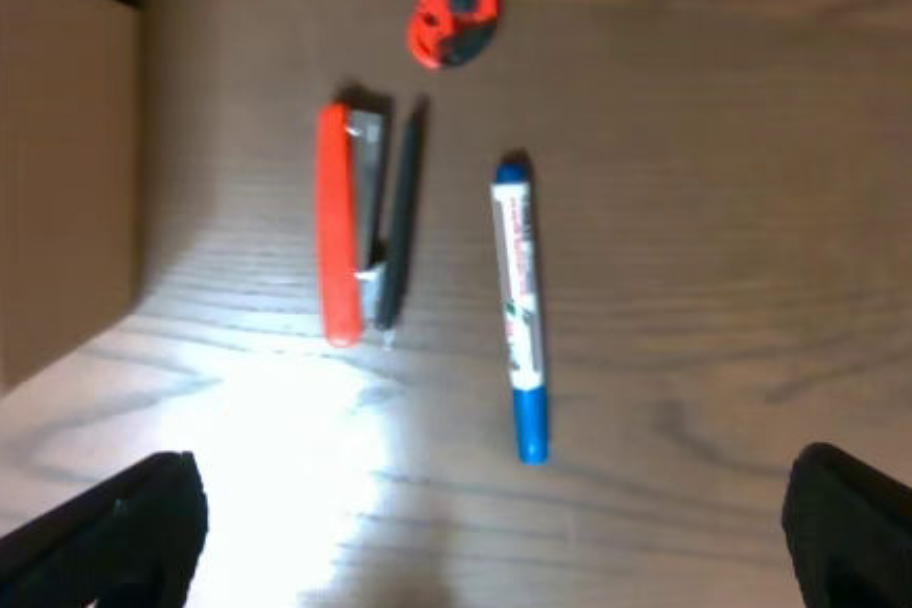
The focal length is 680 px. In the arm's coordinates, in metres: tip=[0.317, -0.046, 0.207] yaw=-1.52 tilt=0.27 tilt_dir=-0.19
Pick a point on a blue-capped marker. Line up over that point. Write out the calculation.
Blue-capped marker: at (512, 221)
Spot straight below the gripper: (461, 251)
Error right in the picture ≈ 0.022 m
Error up in the picture ≈ 0.016 m
Picture right, in the arm's axes = (cos(yaw), sin(yaw)) = (cos(-1.52), sin(-1.52)) = (0.051, -0.999)
Picture up, in the arm's axes = (-sin(yaw), cos(yaw)) = (0.999, 0.051)
Move = error right × picture right + error up × picture up = 0.022 × (0.051, -0.999) + 0.016 × (0.999, 0.051) = (0.017, -0.021) m
Goal = tip + move = (0.317, -0.046) + (0.017, -0.021) = (0.334, -0.067) m
Distance to move = √(0.017² + (-0.021)²) = 0.027 m
Lined up before the move (within 0.02 m)? 0.027 ≥ 0.02, so no
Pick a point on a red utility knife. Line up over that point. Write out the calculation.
Red utility knife: at (451, 26)
Spot straight below the gripper: (461, 251)
Error right in the picture ≈ -0.004 m
Error up in the picture ≈ 0.097 m
Picture right, in the arm's axes = (cos(yaw), sin(yaw)) = (cos(-1.52), sin(-1.52)) = (0.051, -0.999)
Picture up, in the arm's axes = (-sin(yaw), cos(yaw)) = (0.999, 0.051)
Move = error right × picture right + error up × picture up = -0.004 × (0.051, -0.999) + 0.097 × (0.999, 0.051) = (0.097, 0.009) m
Goal = tip + move = (0.317, -0.046) + (0.097, 0.009) = (0.414, -0.037) m
Distance to move = √(0.097² + 0.009²) = 0.097 m
Lined up before the move (within 0.02 m)? 0.097 ≥ 0.02, so no
